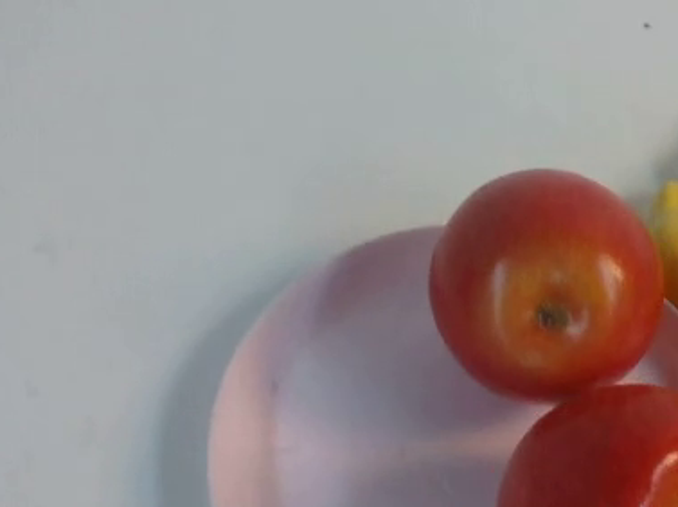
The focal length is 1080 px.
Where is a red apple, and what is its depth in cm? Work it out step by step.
Pixel: (547, 295)
Opposite edges: (436, 317), (653, 247)
Apparent size = sqrt((653 - 436)^2 + (317 - 247)^2) = 228 px
True size: about 7.4 cm
Depth = focal length * true size / apparent size = 1080 * 7.4 / 228 = 35.1 cm
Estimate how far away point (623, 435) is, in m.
0.30
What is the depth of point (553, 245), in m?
0.34
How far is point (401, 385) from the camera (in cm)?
39.5
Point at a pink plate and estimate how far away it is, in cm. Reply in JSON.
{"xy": [358, 450], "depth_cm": 37.8}
